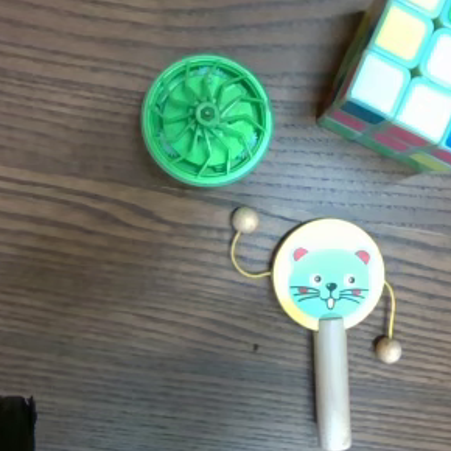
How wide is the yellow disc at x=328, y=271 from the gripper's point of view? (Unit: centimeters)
4.9 cm.
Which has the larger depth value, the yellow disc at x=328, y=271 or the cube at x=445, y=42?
The yellow disc.
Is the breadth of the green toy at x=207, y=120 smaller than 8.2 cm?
Yep.
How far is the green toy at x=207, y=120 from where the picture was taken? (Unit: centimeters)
19.7 cm.
